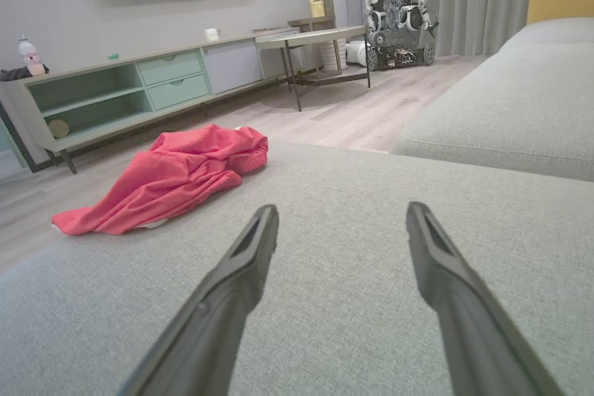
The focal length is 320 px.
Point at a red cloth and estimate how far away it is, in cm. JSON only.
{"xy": [195, 163], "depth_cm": 39.5}
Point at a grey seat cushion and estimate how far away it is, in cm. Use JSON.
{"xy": [578, 111], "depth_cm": 54.4}
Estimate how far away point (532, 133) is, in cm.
52.7
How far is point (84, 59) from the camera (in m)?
1.852
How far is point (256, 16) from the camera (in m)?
2.792
